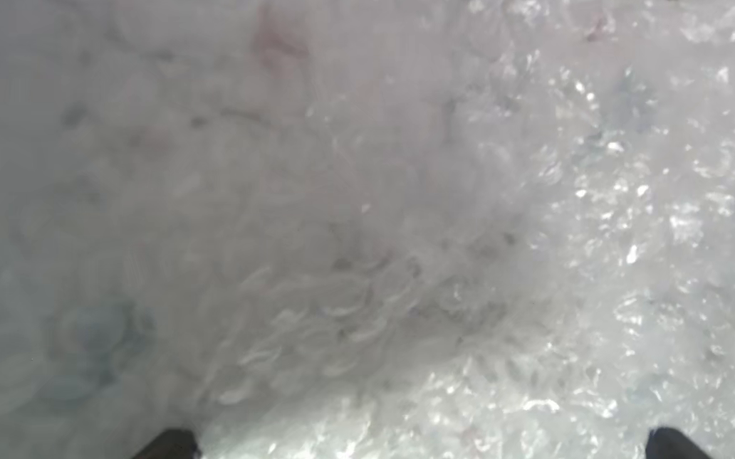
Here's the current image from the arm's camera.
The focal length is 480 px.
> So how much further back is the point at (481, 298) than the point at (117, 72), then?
about 0.9 in
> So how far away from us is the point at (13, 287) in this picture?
about 3.6 in
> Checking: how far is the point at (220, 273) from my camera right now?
about 3.9 in
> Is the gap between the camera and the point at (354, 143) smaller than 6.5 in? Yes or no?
yes
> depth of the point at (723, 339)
about 5.3 in
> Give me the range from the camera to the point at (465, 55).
about 4.0 in
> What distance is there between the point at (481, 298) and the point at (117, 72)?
about 3.3 in
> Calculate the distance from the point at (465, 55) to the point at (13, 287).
about 3.6 in
